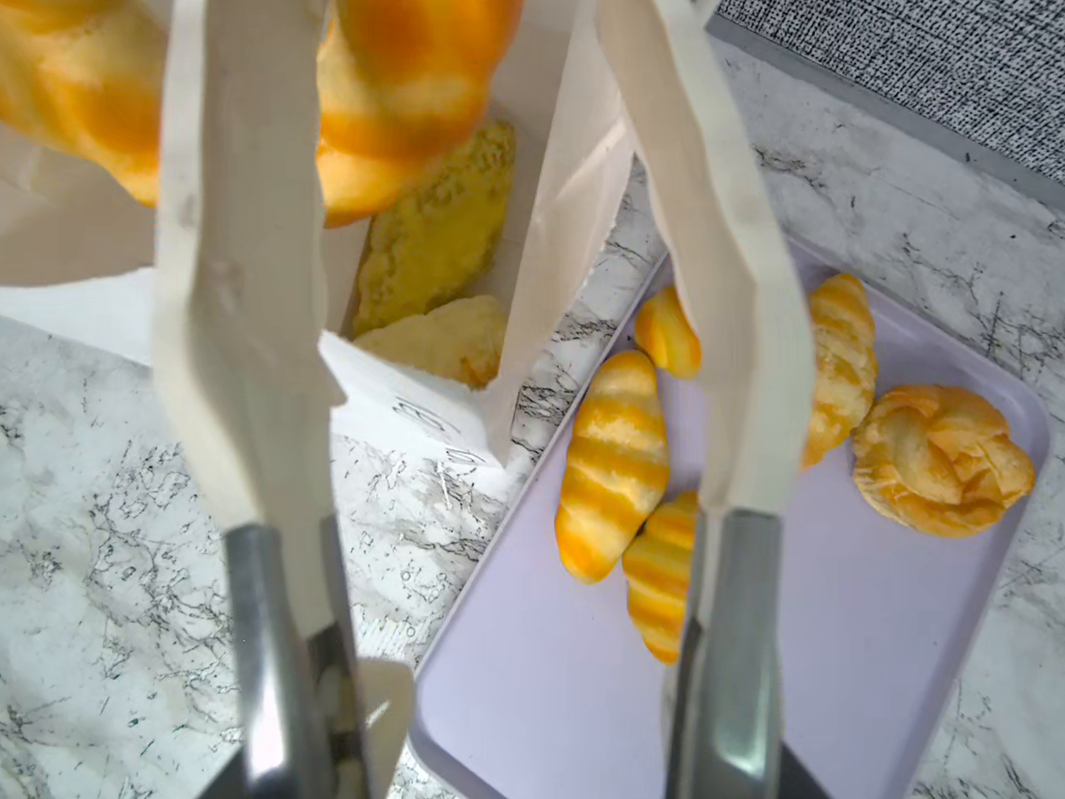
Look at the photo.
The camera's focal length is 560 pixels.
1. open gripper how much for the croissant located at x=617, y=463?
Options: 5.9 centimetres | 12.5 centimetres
5.9 centimetres
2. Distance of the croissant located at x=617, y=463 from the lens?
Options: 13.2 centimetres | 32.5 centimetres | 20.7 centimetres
32.5 centimetres
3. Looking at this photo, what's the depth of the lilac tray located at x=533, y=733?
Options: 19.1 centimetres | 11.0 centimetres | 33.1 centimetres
33.1 centimetres
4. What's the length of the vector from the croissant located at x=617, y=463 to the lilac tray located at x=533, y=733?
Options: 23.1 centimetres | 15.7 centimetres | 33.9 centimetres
15.7 centimetres
